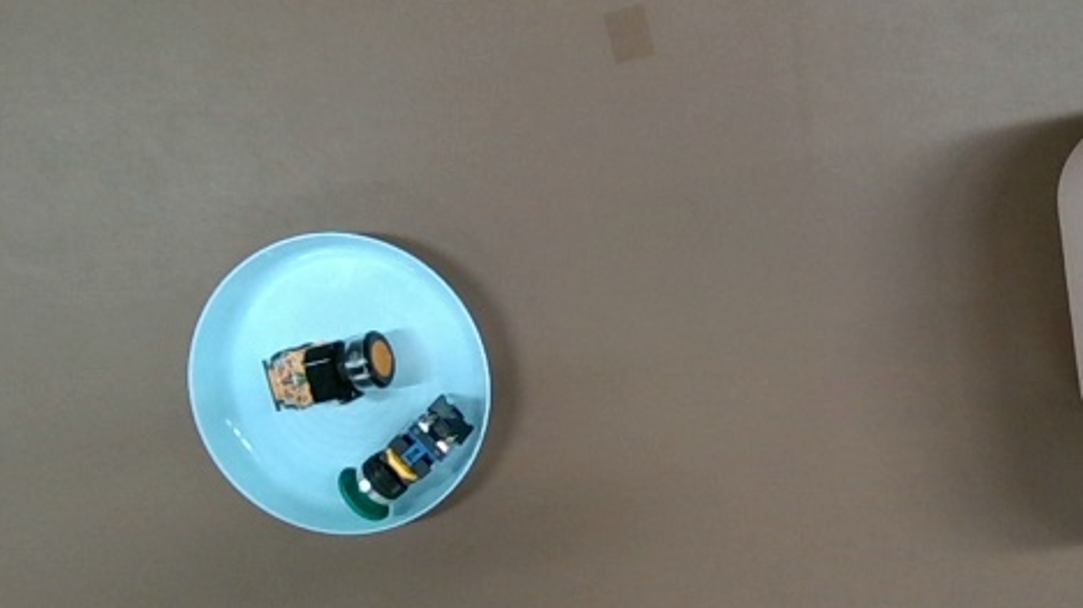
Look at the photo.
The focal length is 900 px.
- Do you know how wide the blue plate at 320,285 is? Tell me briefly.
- About 184 mm across.
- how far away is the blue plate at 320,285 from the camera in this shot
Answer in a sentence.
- Its depth is about 547 mm.
